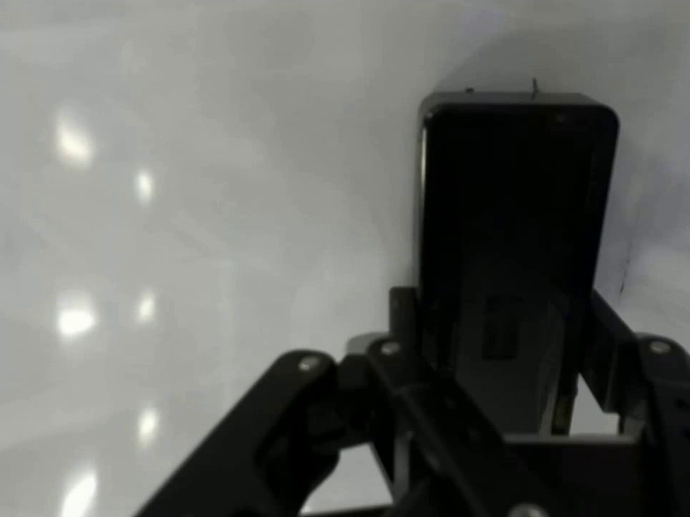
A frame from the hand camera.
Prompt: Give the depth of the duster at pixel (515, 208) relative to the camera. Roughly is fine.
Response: approximately 0.13 metres

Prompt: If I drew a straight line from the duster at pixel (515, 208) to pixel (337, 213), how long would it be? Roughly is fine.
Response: approximately 0.05 metres

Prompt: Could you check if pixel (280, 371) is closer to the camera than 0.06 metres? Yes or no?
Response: no

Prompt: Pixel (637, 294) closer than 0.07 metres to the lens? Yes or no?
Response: no

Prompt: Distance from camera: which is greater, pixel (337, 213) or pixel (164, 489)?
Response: pixel (337, 213)

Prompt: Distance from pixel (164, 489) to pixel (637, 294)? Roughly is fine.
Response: approximately 0.15 metres

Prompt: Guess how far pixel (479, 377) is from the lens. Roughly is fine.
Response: approximately 0.15 metres

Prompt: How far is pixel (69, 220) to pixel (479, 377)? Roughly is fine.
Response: approximately 0.12 metres

